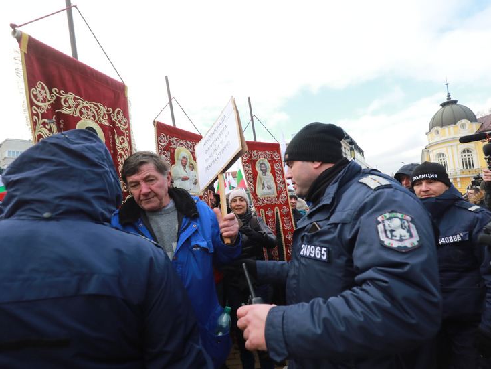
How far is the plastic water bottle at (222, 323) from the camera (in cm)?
211.1
